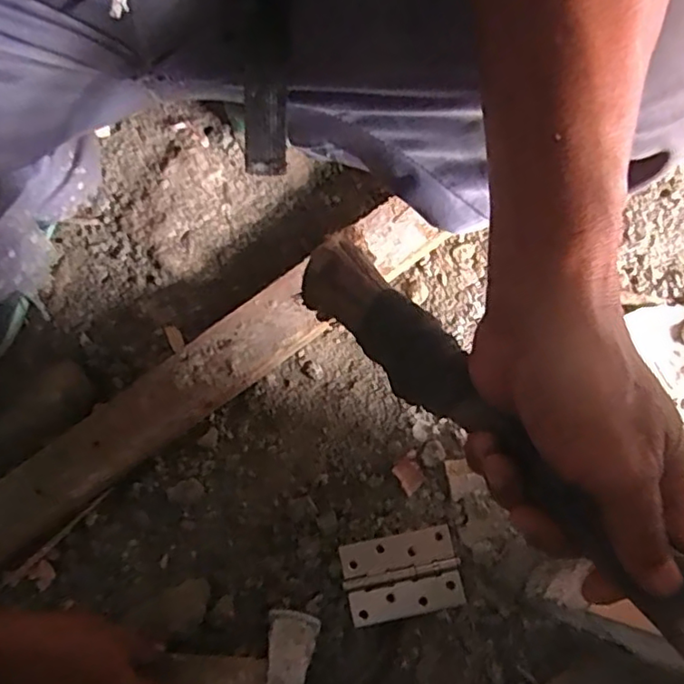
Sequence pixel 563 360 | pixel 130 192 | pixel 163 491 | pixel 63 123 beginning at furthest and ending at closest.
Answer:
1. pixel 130 192
2. pixel 163 491
3. pixel 63 123
4. pixel 563 360

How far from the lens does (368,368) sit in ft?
1.873

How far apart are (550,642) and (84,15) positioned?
532 mm

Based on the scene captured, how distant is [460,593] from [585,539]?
278 mm

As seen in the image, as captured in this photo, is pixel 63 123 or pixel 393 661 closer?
pixel 63 123

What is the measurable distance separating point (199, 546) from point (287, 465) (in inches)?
4.26

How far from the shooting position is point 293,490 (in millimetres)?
539

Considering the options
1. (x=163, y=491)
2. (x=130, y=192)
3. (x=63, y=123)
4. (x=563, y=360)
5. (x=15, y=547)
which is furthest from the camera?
(x=130, y=192)

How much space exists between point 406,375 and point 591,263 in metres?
0.104

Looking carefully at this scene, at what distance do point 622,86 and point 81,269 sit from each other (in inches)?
20.42

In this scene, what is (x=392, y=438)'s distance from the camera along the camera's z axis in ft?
1.794

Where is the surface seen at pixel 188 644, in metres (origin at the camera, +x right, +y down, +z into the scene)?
(-0.131, 0.260, 0.480)

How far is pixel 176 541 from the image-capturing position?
524 millimetres

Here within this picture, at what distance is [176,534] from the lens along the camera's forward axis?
526 mm

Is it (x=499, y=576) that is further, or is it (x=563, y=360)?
(x=499, y=576)

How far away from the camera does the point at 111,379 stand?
1.857 feet

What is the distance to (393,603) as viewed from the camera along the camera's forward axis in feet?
1.609

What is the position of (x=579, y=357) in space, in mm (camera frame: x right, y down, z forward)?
(88, 7, 221)

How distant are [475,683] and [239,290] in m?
0.415

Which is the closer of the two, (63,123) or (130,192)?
(63,123)

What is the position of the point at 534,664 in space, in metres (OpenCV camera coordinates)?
(0.160, 0.268, 0.461)

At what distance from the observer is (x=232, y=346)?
532mm

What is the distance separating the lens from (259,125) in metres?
0.354
